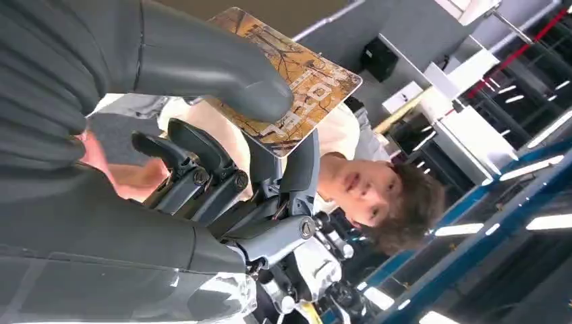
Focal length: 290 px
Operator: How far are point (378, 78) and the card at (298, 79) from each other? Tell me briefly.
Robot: The estimated distance from the card at (298, 79) to point (378, 78) is 2.94 m.
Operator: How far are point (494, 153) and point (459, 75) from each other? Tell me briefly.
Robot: The estimated distance from point (459, 75) to point (494, 153) is 1.49 m.
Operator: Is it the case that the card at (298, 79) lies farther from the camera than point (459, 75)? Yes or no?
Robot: No.
